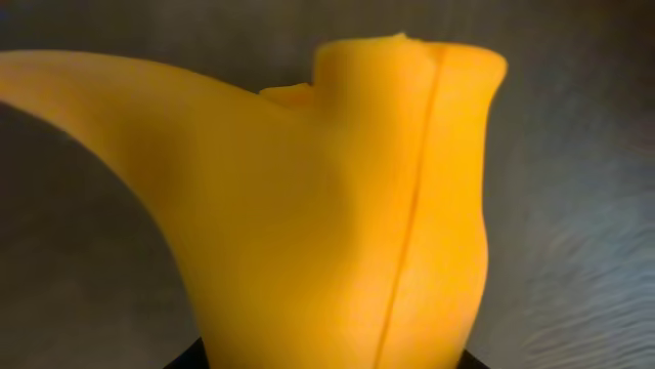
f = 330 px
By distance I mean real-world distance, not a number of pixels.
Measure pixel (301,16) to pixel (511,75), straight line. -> 2.8 in
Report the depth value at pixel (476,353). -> 4.7 in
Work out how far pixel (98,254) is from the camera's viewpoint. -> 5.8 in
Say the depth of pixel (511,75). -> 4.0 in
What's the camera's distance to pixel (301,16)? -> 4.4 in
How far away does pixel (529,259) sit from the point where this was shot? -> 4.3 in
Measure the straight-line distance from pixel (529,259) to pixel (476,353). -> 1.6 in
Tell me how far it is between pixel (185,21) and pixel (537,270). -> 6.0 in
